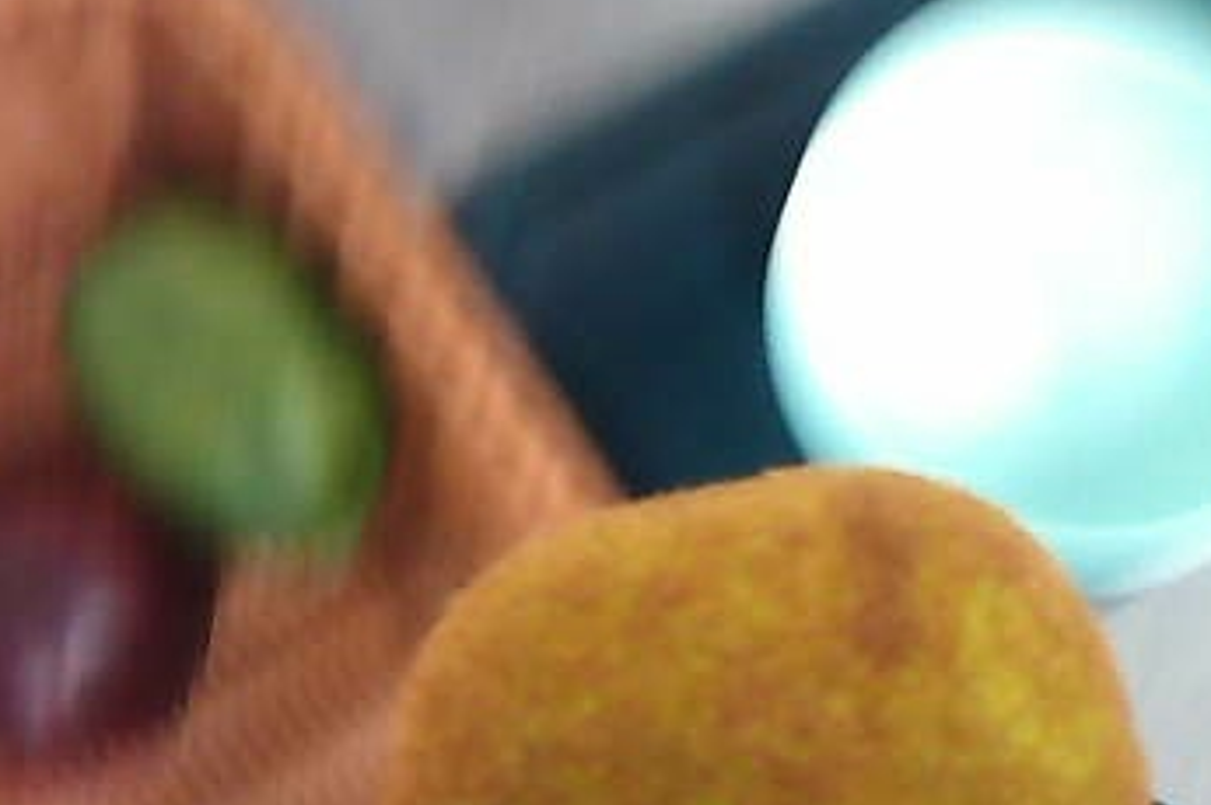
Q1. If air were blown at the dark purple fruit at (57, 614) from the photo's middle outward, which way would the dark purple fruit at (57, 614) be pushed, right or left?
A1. Left.

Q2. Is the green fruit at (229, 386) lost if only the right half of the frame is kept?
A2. Yes.

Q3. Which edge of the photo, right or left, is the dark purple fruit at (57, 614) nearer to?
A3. Left.

